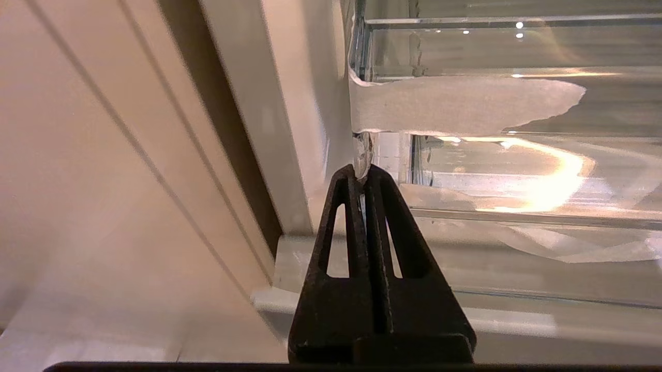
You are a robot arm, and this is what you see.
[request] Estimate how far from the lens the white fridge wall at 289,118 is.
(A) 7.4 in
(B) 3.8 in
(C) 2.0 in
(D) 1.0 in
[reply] A
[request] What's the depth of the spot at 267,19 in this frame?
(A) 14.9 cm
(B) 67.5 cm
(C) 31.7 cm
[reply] A
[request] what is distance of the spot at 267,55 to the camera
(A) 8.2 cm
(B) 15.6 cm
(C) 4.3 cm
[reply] B
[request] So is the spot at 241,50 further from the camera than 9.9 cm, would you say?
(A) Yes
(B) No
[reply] A
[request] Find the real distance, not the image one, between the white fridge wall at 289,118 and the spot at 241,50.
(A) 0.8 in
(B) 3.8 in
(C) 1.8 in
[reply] C
